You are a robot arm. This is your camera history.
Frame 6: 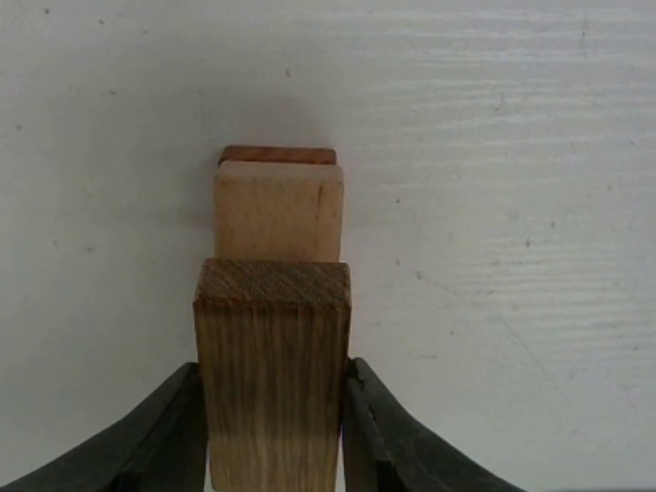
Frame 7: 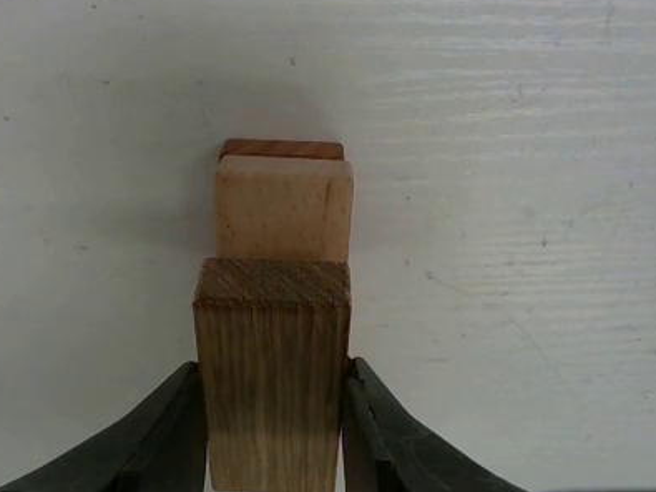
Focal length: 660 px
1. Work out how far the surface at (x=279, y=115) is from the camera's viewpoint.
Around 16.3 cm
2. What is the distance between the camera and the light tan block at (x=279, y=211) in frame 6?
Around 15.0 cm
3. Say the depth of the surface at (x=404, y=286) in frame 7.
Around 18.2 cm
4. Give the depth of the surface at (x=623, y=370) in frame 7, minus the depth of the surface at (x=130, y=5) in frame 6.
3.2 cm
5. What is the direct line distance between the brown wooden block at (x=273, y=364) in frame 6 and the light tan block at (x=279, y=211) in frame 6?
Around 3.6 cm
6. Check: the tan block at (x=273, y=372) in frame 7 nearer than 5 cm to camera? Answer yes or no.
No
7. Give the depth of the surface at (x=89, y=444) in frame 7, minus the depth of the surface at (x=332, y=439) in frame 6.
-5.2 cm
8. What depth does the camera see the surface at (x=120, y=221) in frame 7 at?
Around 17.4 cm
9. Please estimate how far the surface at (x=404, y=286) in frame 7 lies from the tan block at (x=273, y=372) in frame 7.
Around 5.9 cm
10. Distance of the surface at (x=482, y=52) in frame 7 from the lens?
Around 15.8 cm
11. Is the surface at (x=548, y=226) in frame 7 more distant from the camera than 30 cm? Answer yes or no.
No
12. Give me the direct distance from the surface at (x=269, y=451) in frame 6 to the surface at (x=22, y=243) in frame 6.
Around 9.8 cm
